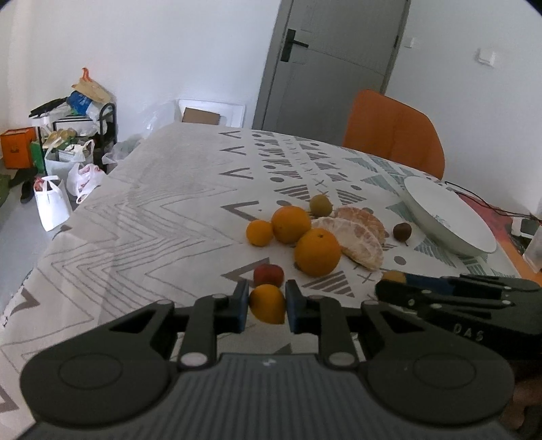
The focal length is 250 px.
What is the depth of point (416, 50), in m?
1.121
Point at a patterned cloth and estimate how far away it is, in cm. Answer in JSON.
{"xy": [162, 226], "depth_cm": 22.0}
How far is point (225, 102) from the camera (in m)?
1.506
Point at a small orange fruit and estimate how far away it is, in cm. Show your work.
Location: (317, 254)
Edge pixels: (301, 270), (334, 236)
Span in pixels = √((334 − 301)² + (270 − 236)²) = 47 px
Physical span ≈ 4.1 cm
Depth = focal length × physical span ÷ span in pixels = 250 × 4.1 ÷ 47 = 21.8 cm
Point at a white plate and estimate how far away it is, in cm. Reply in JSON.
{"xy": [439, 211], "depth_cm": 38.8}
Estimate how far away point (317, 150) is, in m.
0.480
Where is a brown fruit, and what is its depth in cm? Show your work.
Location: (266, 274)
Edge pixels: (253, 275), (284, 275)
Span in pixels = 284 − 253 = 31 px
Physical span ≈ 2.3 cm
Depth = focal length × physical span ÷ span in pixels = 250 × 2.3 ÷ 31 = 18.5 cm
